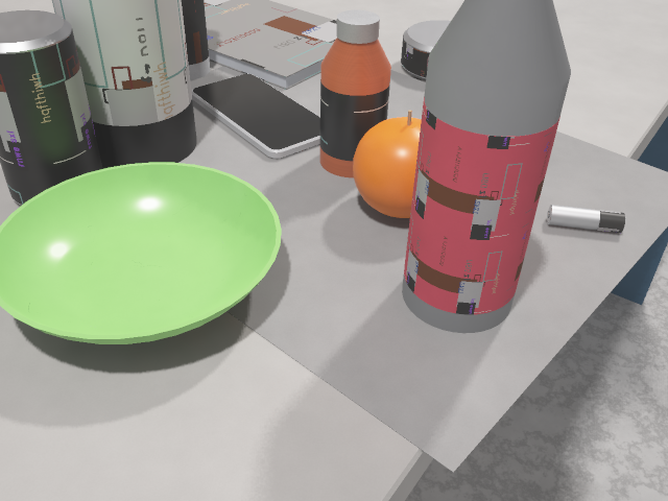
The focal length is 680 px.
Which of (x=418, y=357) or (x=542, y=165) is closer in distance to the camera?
(x=542, y=165)

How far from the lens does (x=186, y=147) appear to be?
539 millimetres

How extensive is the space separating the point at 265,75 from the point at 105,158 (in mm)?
199

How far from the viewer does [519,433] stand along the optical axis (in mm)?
1464

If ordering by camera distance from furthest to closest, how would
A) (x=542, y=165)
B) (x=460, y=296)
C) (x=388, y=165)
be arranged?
(x=388, y=165)
(x=460, y=296)
(x=542, y=165)

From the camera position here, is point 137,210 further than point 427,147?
Yes

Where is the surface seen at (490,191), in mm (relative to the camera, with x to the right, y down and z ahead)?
(77, -29, 335)

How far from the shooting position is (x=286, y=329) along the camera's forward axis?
0.40 meters

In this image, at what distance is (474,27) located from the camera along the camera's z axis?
304mm

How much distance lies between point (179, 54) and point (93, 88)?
65mm

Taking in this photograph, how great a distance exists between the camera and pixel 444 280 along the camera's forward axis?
37.6cm

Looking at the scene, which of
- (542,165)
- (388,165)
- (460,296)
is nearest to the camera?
(542,165)

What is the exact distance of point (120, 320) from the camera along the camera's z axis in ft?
1.28

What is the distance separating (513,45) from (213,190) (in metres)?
0.24

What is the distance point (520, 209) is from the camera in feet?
1.14

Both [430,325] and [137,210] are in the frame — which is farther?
[137,210]

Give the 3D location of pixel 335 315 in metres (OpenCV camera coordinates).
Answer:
(0.001, 0.039, 0.405)

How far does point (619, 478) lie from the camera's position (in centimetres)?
138.4

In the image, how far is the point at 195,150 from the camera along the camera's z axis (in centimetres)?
55.2

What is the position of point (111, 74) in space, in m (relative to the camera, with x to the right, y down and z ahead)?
(-0.155, -0.123, 0.474)

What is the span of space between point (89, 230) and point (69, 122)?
0.238 ft

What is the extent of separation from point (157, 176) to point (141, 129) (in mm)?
55

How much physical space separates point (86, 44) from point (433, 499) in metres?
1.14
